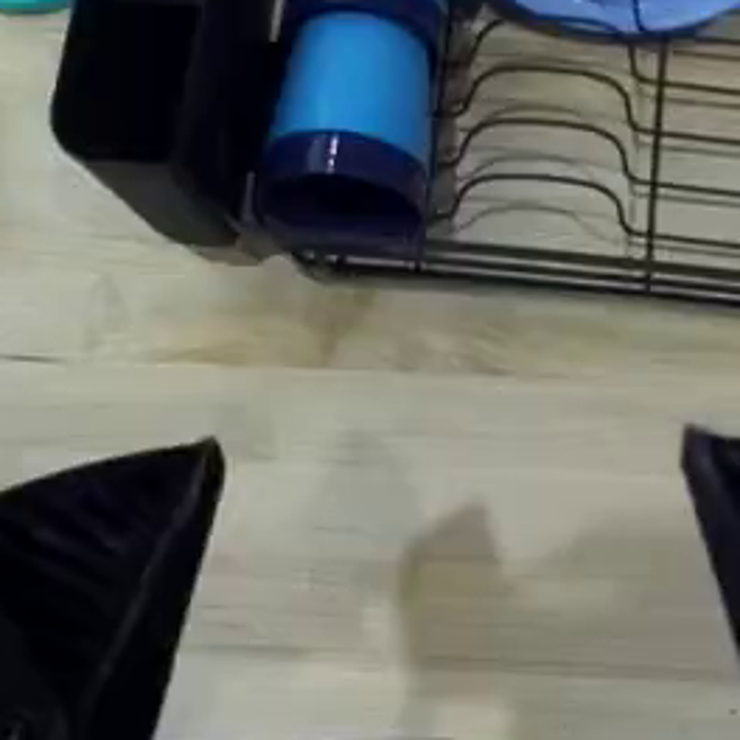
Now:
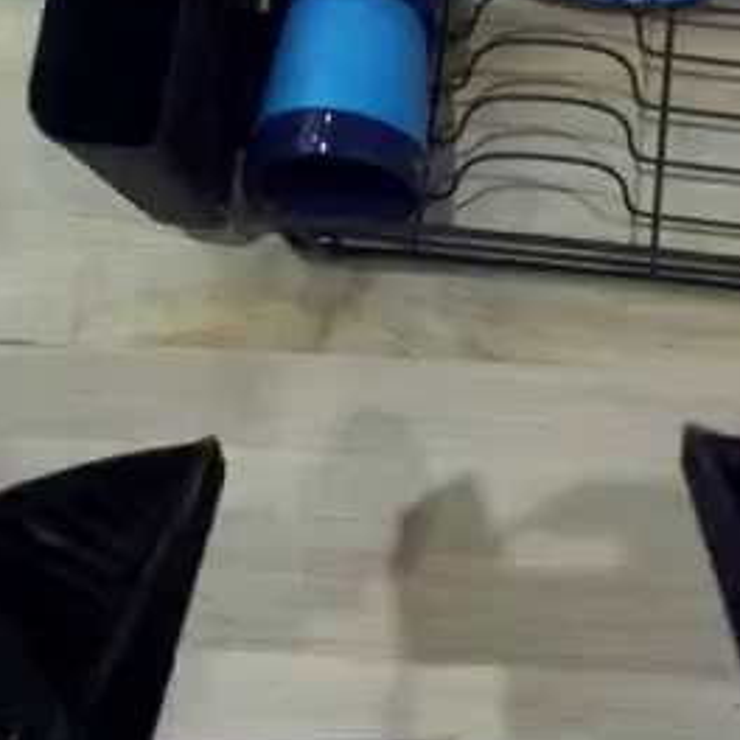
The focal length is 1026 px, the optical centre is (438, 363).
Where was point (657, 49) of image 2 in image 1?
[650, 77]
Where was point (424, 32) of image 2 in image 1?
[427, 60]
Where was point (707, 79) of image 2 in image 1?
[699, 106]
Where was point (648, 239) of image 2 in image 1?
[643, 258]
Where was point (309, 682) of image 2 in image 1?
[315, 688]
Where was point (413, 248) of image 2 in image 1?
[416, 265]
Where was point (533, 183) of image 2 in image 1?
[533, 205]
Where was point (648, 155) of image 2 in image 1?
[643, 178]
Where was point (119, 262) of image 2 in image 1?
[132, 280]
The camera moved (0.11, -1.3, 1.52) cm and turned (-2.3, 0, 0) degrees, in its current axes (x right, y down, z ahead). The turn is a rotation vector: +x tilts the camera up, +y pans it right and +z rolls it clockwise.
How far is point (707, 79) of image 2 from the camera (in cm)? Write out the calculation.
Match in image 1: (699, 106)
Lens distortion: small
Without the rotation = (699, 106) rotated by (2.3, 0, 0) degrees = (702, 62)
Shift in y = 62 - 79 = -17 px
Pixels from centre = 62 - 363 = -301 px
Depth = (focal length × move down - pixels from centre × move ahead) / shift = (1026 × (-1.3) - (-301) × 1.52) / (-17) = (-1333.8 - (-457.52)) / (-17) = -876.28 / (-17) = 51.5 cm
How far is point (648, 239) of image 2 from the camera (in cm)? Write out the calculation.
Match in image 1: (643, 258)
Lens distortion: small
Without the rotation = (643, 258) rotated by (2.3, 0, 0) degrees = (644, 216)
Shift in y = 216 - 239 = -23 px
Pixels from centre = 216 - 363 = -147 px
Depth = (focal length × move down - pixels from centre × move ahead) / shift = (1026 × (-1.3) - (-147) × 1.52) / (-23) = (-1333.8 - (-223.44)) / (-23) = -1110.36 / (-23) = 48.3 cm
